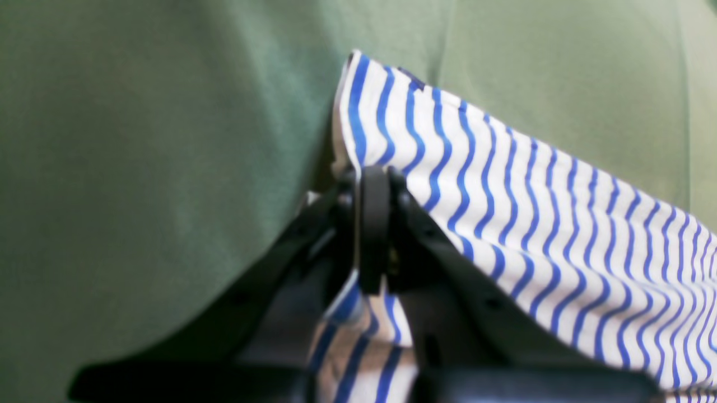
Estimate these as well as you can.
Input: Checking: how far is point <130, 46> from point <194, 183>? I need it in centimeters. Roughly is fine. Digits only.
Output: 8
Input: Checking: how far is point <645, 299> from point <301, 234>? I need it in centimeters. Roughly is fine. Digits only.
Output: 22
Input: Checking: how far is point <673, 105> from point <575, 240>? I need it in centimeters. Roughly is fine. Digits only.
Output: 19
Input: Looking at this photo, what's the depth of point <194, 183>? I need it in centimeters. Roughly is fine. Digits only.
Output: 15
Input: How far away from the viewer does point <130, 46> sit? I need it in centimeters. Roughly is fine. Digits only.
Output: 15
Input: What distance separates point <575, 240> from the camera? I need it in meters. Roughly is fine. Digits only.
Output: 0.18
